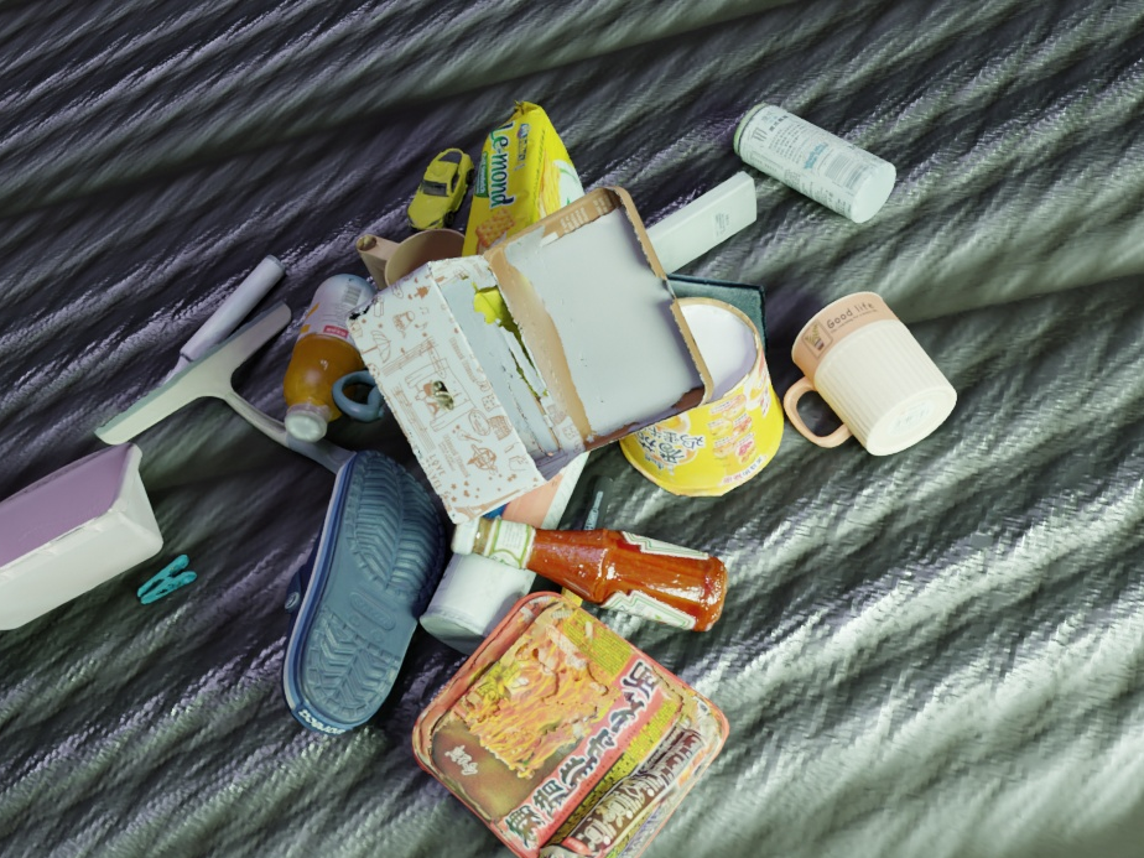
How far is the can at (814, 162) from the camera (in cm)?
105.2
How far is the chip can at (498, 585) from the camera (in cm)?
92.4
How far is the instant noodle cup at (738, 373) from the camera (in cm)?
92.3
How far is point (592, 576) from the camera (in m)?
0.827
